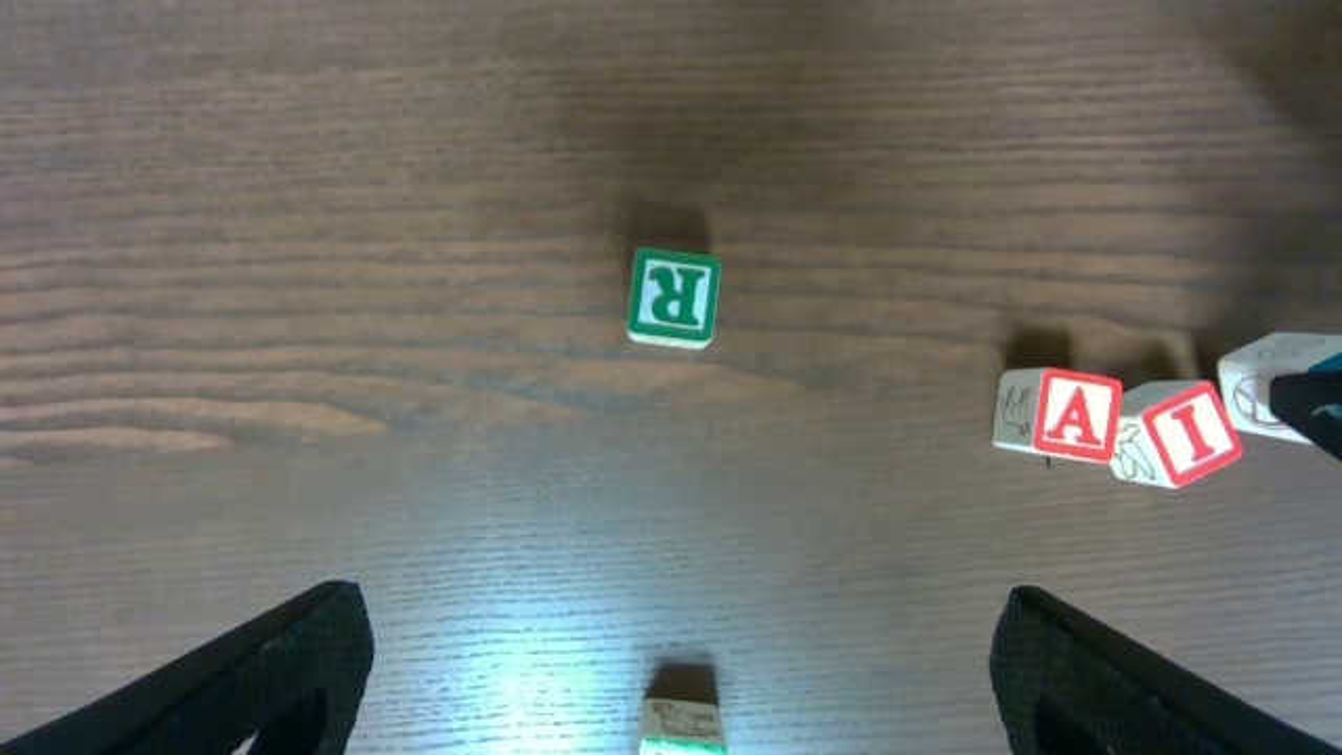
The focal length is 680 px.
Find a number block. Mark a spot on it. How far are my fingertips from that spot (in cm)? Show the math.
Where the fingertips would meet: pixel (669, 619), depth ≈ 9.5 cm
Number block: pixel (1177, 430), depth ≈ 23.9 cm
Ahead = object depth − fingertip depth = 23.9 − 9.5 = 14.4 cm
Right of the fingertips ≈ 17.9 cm
Down from the fingertips ≈ -1.5 cm
Straight-line distance = √(ahead² + right² + down²) = √(14.4² + 17.9² + (-1.5)²) = 23.0 cm
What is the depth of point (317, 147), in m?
0.262
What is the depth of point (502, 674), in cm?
25.8
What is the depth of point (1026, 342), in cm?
26.9
